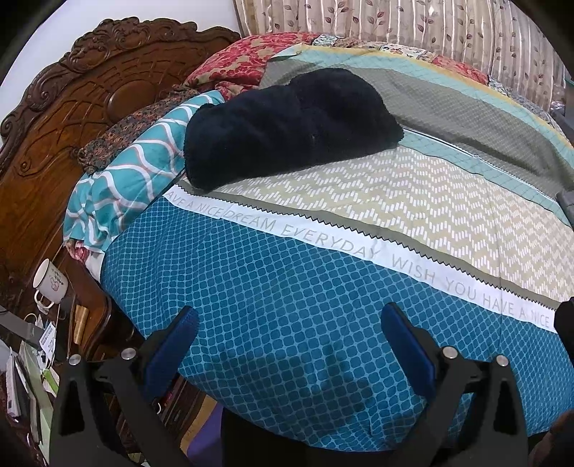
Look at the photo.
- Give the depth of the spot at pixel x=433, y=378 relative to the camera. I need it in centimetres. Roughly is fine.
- Maybe 6 centimetres.
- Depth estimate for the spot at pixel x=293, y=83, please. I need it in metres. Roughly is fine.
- 0.45 metres.
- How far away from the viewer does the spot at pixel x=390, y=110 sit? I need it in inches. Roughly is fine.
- 18 inches, roughly.
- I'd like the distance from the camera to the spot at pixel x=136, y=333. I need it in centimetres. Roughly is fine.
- The spot at pixel x=136, y=333 sits about 40 centimetres away.
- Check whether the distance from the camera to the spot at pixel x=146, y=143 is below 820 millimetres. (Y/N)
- Y
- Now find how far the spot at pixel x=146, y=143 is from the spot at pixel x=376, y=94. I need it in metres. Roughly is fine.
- They're about 0.55 metres apart.
